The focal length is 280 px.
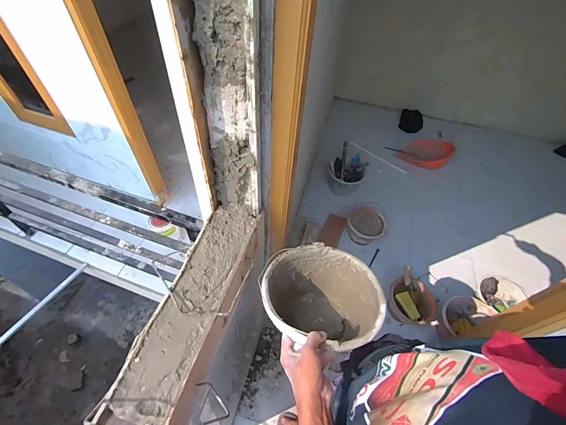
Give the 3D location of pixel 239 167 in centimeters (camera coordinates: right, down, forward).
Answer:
(-9.0, -9.4, 58.9)

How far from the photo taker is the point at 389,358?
430 millimetres

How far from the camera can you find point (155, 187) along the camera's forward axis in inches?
76.71

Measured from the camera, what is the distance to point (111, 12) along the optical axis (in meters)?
1.631

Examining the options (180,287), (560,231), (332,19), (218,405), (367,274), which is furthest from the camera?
(332,19)

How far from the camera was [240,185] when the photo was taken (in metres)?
0.625

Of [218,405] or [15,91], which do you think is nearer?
[218,405]

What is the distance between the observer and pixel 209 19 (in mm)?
386

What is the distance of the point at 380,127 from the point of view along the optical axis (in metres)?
2.584

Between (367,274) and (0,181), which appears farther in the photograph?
(0,181)

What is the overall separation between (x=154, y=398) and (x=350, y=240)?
5.083 ft

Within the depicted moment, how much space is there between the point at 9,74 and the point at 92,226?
3.211ft

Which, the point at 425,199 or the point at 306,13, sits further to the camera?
the point at 425,199

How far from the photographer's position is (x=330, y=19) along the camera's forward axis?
2.360m

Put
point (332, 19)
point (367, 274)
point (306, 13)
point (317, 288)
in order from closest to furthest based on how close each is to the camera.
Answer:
point (306, 13) < point (367, 274) < point (317, 288) < point (332, 19)

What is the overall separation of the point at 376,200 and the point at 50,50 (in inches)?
79.24

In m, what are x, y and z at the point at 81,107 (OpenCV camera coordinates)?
(-1.123, -0.584, 1.584)

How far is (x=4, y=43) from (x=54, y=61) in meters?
0.313

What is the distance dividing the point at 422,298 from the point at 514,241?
2.958 feet

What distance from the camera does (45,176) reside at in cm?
110.7

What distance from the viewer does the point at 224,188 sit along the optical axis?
0.648 metres

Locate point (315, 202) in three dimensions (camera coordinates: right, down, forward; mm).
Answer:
(245, -73, 2109)

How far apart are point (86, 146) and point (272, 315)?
6.265 feet
